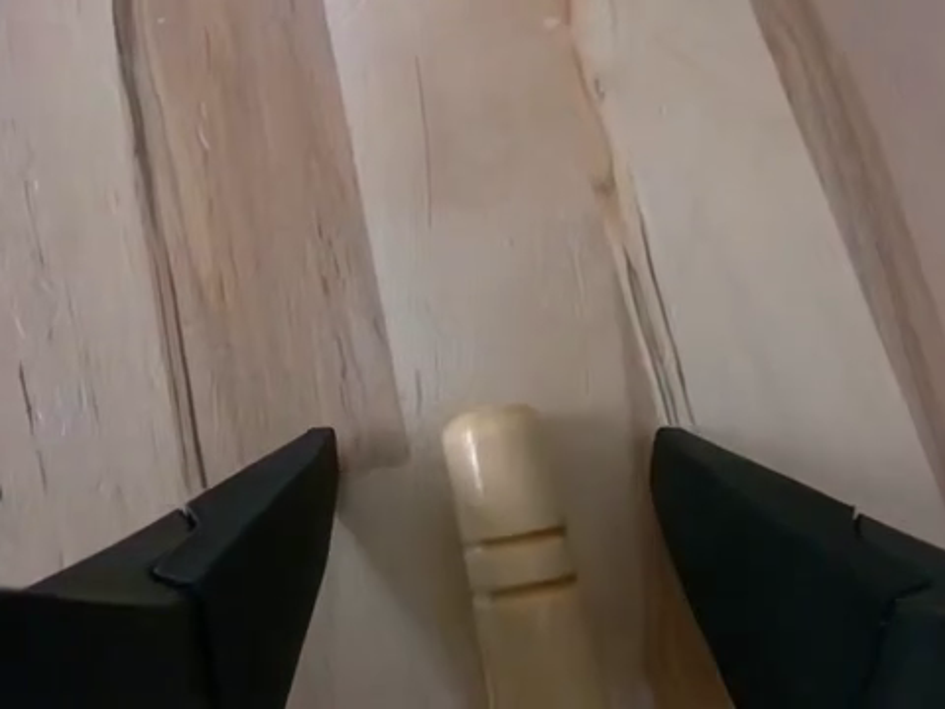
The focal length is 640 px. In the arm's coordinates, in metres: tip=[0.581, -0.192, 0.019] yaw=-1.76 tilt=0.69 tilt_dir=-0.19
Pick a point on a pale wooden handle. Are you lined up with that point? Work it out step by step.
Pale wooden handle: pixel (506, 562)
Going straight down, the gripper lands at: (496, 471)
Gap right in the picture ≈ 0.001 m
Gap up in the picture ≈ -0.015 m
Picture right, in the arm's axes = (cos(yaw), sin(yaw)) = (cos(-1.76), sin(-1.76)) = (-0.188, -0.982)
Picture up, in the arm's axes = (-sin(yaw), cos(yaw)) = (0.982, -0.188)
Move = gap right × picture right + gap up × picture up = 0.001 × (-0.188, -0.982) + (-0.015) × (0.982, -0.188) = (-0.015, 0.002) m
New position = tip + move = (0.581, -0.192) + (-0.015, 0.002) = (0.566, -0.190) m
Distance to move = √((-0.015)² + 0.002²) = 0.015 m
Lined up (within 0.02 m)? 0.015 < 0.02, so yes
